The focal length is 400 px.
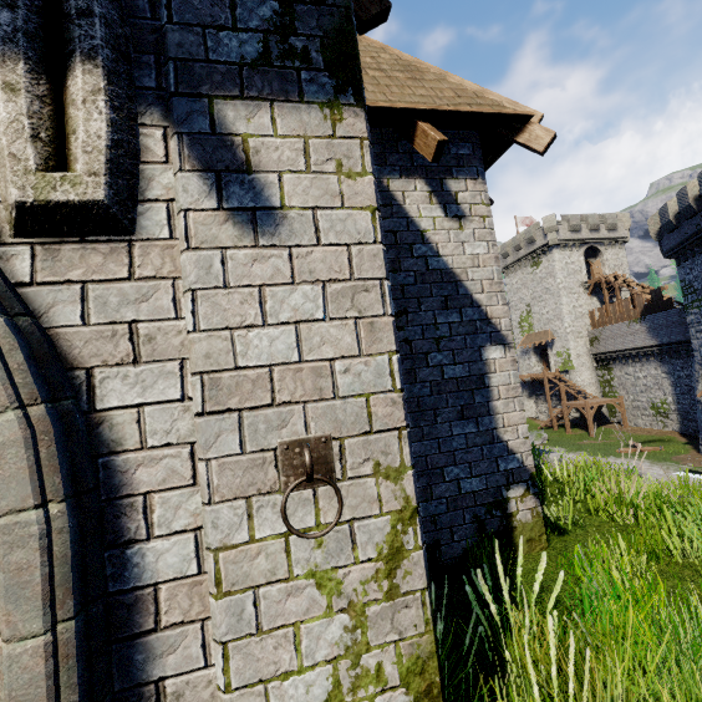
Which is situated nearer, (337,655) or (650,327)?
(337,655)

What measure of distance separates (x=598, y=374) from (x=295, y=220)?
4945 centimetres

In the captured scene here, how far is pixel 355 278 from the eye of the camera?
1958 millimetres

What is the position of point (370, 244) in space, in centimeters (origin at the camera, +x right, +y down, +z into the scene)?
(10, -53, 199)

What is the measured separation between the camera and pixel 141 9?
6.37 feet

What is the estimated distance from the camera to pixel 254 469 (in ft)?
5.78

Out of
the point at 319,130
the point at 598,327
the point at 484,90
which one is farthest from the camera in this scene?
the point at 598,327

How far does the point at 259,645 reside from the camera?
1686mm

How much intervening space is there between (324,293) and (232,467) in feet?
2.92

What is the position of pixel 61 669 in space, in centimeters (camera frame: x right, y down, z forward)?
(-99, 109, 140)

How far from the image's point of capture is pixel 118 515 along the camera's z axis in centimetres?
168

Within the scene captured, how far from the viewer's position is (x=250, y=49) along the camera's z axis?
1.98 meters

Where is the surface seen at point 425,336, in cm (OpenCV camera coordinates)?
(99, -19, 527)

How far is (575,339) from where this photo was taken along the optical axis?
42721 millimetres

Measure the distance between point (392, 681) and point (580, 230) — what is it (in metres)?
51.6

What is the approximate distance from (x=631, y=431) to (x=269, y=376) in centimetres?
4301

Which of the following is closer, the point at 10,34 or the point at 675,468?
the point at 10,34

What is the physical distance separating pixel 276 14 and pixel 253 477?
228 cm

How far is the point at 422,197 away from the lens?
5.51m

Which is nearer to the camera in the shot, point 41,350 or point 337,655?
point 41,350

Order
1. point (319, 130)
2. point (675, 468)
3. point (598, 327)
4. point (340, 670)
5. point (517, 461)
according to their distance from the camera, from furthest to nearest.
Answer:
point (598, 327), point (675, 468), point (517, 461), point (319, 130), point (340, 670)

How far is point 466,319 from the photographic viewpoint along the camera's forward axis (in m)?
5.43

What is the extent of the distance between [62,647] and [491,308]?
17.5 ft
